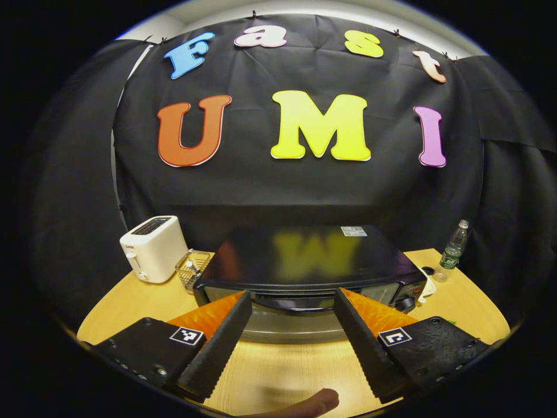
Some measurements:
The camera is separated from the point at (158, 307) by 0.326 m.
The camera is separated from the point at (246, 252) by 0.293 m.
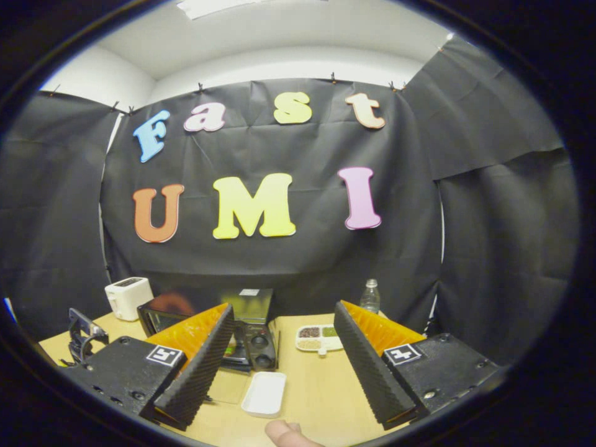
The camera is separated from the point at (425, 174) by 0.856 m.
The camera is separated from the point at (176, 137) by 0.850 m.
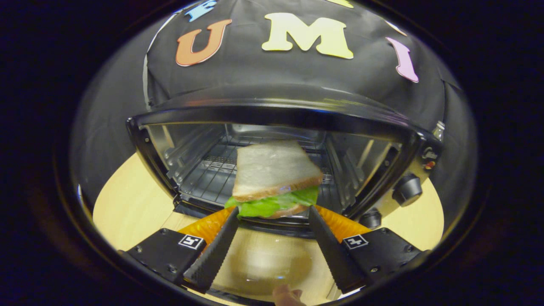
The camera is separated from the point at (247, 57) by 0.402 m.
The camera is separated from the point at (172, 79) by 0.451 m.
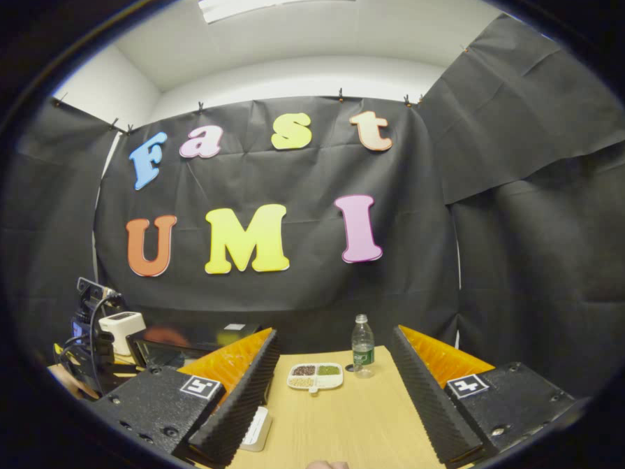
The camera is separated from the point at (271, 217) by 0.952 m.
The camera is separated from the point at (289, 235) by 0.933 m.
